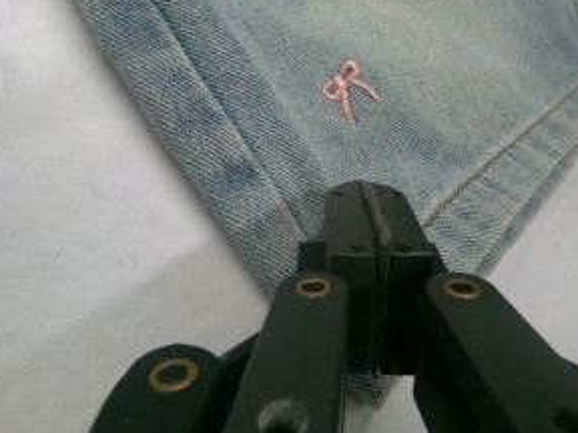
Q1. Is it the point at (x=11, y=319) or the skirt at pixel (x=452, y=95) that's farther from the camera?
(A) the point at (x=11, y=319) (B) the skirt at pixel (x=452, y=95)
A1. B

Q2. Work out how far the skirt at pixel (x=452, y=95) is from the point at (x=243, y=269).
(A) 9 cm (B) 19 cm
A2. A

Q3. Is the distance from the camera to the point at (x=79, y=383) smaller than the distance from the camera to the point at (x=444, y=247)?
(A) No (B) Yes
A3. B

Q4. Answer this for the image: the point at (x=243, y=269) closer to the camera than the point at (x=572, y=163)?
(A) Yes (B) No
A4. A

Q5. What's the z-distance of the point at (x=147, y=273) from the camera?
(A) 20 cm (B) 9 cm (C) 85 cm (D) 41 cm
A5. B

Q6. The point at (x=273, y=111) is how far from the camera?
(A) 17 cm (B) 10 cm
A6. B

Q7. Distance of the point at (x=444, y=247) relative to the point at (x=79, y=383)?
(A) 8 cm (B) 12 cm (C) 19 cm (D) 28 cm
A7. A

